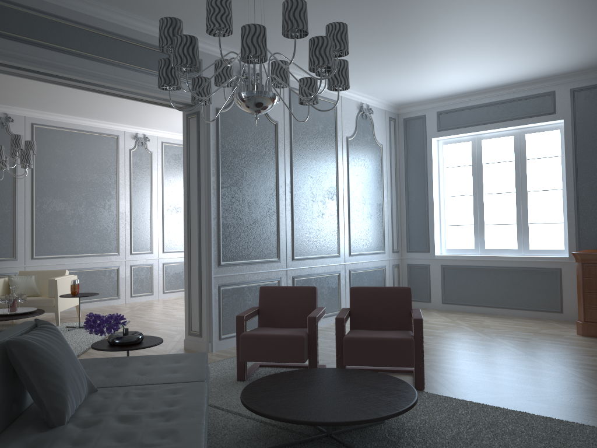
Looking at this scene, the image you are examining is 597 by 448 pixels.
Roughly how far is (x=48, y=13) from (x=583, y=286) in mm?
5100

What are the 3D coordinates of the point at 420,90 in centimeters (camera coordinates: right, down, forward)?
(149, -152, 630)

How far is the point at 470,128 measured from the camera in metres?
6.52

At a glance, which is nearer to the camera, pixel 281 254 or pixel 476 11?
pixel 476 11

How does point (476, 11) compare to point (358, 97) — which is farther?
point (358, 97)

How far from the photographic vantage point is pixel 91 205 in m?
7.58

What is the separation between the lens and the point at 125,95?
424 cm

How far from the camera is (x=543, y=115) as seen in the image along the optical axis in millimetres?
5957

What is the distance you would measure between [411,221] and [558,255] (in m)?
1.84

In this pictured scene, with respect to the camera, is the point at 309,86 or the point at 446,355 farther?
the point at 446,355

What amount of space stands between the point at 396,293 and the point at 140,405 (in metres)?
2.19

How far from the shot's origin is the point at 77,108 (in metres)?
6.91

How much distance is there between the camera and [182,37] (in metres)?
2.31

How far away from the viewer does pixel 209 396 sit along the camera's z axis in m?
3.26

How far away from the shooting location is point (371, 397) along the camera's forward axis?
2475mm

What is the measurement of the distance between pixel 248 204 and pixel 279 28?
1617 millimetres

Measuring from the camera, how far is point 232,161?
4.82m

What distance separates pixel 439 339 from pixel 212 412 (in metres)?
2.65

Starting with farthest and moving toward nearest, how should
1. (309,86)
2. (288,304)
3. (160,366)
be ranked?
(288,304) → (309,86) → (160,366)

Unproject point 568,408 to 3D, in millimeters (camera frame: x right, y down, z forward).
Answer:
(1544, 1108, 2960)

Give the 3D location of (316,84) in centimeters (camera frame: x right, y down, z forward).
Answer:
(11, -75, 300)

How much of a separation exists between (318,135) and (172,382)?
3929mm

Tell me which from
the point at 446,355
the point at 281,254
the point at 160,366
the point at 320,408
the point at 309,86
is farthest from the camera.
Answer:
the point at 281,254
